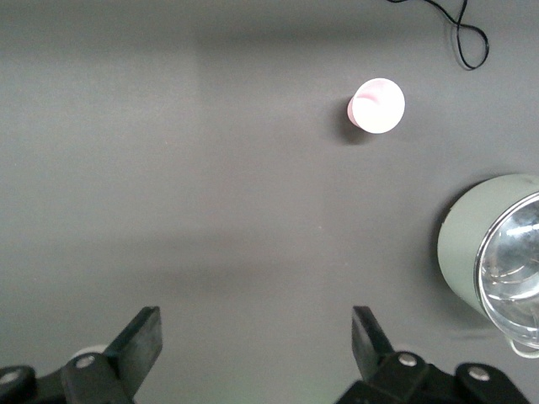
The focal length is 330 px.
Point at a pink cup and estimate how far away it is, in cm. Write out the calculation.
Location: (378, 104)
Edges: (362, 129), (393, 82)
Span in pixels = sqrt((393 - 362)**2 + (129 - 82)**2) = 56 px
Real span ~ 7.8 cm
Depth = focal length * real span / span in pixels = 330 * 7.8 / 56 = 46.0 cm
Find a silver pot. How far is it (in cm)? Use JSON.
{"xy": [480, 244], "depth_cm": 45.4}
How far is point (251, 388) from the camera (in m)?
0.652
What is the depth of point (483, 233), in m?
0.455
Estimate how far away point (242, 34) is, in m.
0.527
